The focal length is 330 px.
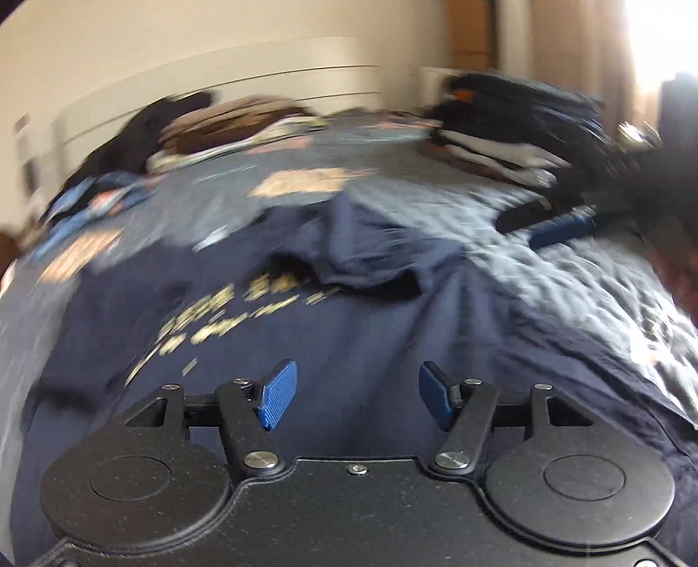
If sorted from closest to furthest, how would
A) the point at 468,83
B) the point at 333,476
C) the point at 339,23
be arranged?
the point at 333,476, the point at 468,83, the point at 339,23

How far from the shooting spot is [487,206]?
461 millimetres

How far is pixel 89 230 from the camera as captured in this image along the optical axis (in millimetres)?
629

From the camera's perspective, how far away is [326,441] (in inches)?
7.23

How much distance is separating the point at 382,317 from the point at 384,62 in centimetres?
188.7

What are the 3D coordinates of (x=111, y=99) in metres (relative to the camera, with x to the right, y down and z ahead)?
(-1.214, -0.930, 1.059)

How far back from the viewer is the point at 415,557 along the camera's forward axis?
3.9 centimetres

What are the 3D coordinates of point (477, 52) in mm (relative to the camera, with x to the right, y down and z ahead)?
(705, -1375, 1445)

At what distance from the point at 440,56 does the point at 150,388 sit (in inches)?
89.64

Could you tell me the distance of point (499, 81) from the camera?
1.666ft

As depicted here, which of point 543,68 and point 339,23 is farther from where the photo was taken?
point 339,23

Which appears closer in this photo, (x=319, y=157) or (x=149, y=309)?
(x=149, y=309)

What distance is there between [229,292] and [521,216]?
0.277 m

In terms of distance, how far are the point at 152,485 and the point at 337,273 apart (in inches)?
11.30

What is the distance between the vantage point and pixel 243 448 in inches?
2.60

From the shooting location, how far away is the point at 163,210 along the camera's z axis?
63.3cm

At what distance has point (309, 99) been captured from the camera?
1.502m

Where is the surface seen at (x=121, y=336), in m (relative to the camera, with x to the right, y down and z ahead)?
(-0.237, 0.050, 0.263)

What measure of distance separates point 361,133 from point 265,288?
39.25 inches

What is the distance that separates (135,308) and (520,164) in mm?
659

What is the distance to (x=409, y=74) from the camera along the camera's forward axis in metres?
1.685

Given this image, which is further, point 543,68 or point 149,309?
point 543,68

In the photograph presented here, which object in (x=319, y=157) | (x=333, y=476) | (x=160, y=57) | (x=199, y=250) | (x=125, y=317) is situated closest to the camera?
(x=333, y=476)
